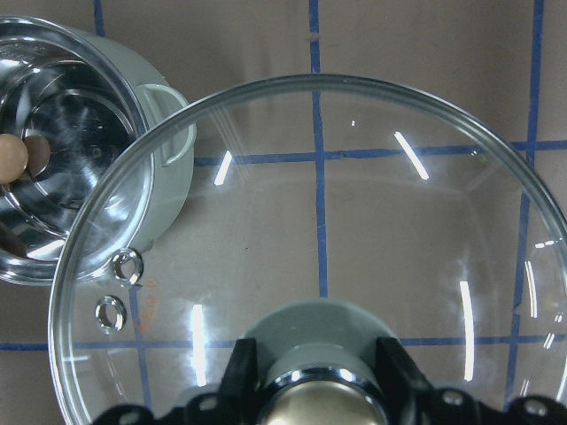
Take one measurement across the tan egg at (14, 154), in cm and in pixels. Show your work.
True size ≈ 4.7 cm
Opposite edges: (14, 135), (14, 180)
Apparent size = 180 − 135 = 45 px
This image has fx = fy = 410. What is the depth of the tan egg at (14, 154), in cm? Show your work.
Depth = focal length × true size ÷ apparent size = 410 × 4.7 ÷ 45 = 42.8 cm
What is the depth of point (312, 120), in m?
0.469
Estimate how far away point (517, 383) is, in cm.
49.7
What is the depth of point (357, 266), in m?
0.501
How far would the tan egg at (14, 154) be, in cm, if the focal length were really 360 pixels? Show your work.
Depth = focal length × true size ÷ apparent size = 360 × 4.7 ÷ 45 = 37.6 cm
